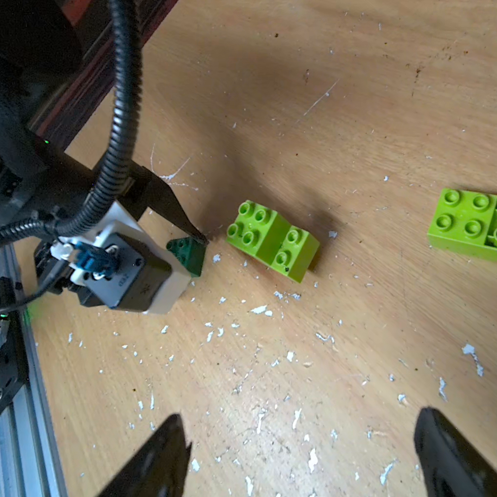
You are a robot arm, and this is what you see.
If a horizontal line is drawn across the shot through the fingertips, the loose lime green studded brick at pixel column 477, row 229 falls above it.
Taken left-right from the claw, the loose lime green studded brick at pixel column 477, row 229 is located 10.4 cm to the right.
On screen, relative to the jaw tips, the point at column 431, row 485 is lower.
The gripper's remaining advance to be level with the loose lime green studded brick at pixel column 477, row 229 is 11.1 cm.
